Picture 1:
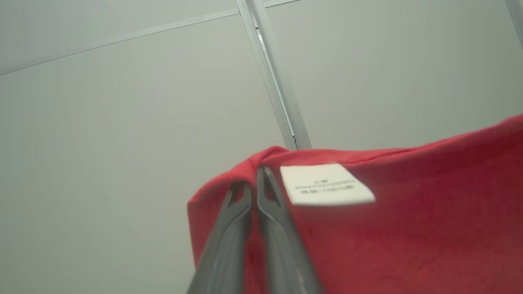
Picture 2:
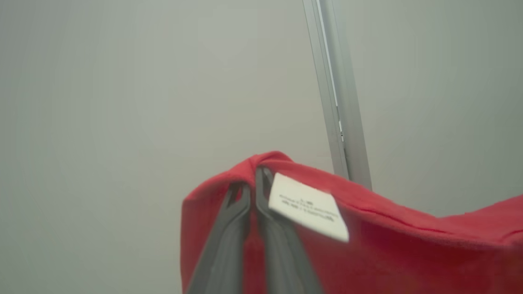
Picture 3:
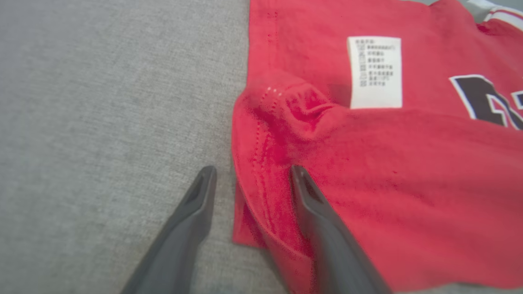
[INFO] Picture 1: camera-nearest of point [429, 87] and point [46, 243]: point [46, 243]
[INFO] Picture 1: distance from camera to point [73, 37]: 528 millimeters
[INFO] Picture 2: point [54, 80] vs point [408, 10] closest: point [54, 80]
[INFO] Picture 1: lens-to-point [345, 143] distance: 663 millimeters
